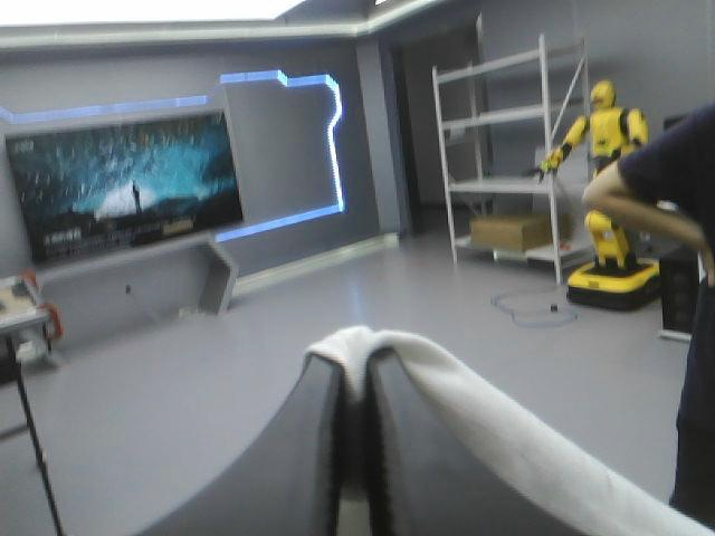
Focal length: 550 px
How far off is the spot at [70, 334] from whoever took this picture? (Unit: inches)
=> The spot at [70, 334] sits 159.1 inches from the camera.
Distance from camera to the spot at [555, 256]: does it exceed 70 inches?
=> yes
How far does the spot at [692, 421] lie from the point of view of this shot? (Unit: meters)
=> The spot at [692, 421] sits 1.102 meters from the camera.
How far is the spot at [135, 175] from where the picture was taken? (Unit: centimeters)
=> The spot at [135, 175] has a depth from the camera of 416.0 centimeters.
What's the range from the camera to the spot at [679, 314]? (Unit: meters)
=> The spot at [679, 314] is at a depth of 2.965 meters.
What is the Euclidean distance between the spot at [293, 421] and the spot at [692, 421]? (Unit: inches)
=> The estimated distance from the spot at [692, 421] to the spot at [293, 421] is 49.9 inches.
